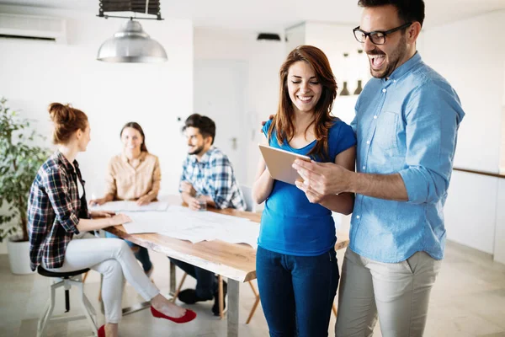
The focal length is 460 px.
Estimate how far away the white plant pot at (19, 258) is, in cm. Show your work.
Endpoints: (16, 236), (21, 274)
Physical size ≈ 33.2 cm
Size in pixels = √((21 − 16)² + (274 − 236)²) = 38 px
Depth = focal length × physical size ÷ size in pixels = 460 × 33.2 ÷ 38 = 401.9 cm
